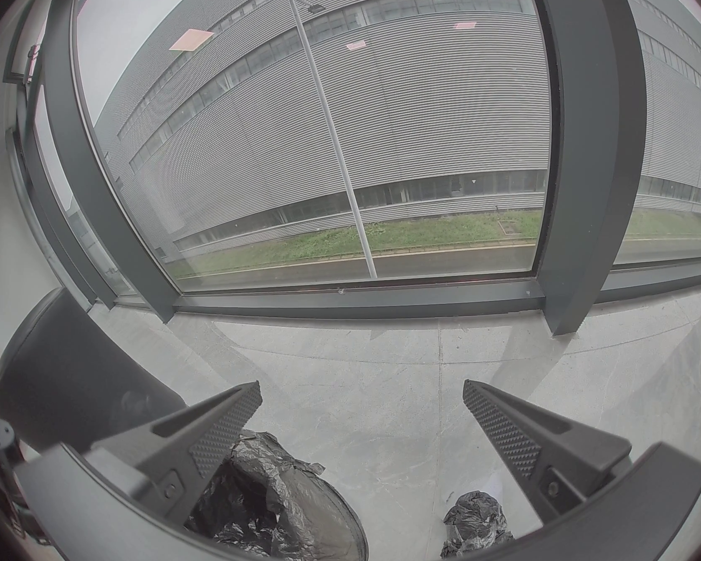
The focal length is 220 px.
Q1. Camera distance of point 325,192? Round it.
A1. 0.44 metres

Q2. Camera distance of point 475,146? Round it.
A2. 0.31 metres

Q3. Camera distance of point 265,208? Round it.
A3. 0.51 metres

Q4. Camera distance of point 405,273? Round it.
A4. 0.52 metres

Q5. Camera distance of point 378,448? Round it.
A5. 0.32 metres

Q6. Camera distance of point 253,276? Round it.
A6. 0.68 metres

